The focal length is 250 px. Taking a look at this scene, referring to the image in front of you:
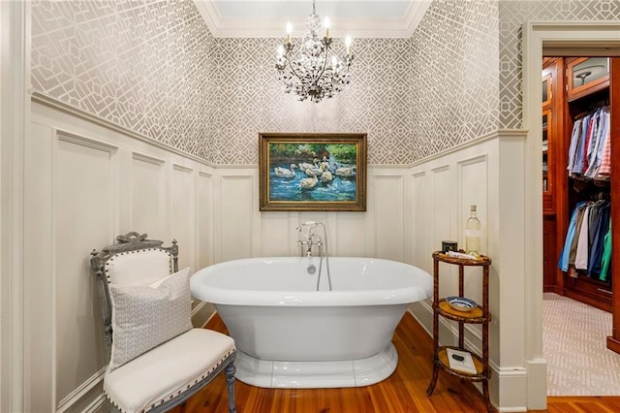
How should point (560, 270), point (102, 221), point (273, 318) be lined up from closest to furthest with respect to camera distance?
1. point (102, 221)
2. point (273, 318)
3. point (560, 270)

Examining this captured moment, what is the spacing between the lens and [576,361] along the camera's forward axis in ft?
6.10

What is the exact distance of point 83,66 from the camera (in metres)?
1.18

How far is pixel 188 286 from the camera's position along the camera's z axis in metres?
1.39

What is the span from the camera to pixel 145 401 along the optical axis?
3.11 ft

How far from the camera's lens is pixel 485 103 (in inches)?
62.1

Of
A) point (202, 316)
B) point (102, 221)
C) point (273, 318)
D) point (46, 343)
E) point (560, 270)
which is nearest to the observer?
point (46, 343)

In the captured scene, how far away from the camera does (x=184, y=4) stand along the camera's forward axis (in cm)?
207

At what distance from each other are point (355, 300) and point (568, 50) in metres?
1.99

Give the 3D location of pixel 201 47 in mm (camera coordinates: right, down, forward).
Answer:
(-1014, -1497, 2379)

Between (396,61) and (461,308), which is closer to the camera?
(461,308)

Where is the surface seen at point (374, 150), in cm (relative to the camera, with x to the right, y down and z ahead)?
(69, -60, 271)

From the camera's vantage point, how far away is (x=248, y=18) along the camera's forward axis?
2.58m

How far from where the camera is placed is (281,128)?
8.79ft

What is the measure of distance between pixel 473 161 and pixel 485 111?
0.31 meters

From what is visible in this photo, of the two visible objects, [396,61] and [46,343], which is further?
[396,61]

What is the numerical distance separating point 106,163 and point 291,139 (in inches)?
65.1

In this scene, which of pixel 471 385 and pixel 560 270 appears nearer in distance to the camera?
pixel 471 385

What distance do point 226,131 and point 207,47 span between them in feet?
2.61

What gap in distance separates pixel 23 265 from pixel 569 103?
15.8 ft

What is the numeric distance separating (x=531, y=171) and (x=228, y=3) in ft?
9.22

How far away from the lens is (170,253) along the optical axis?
160 centimetres

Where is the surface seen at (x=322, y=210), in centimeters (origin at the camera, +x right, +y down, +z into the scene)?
(13, 5, 266)
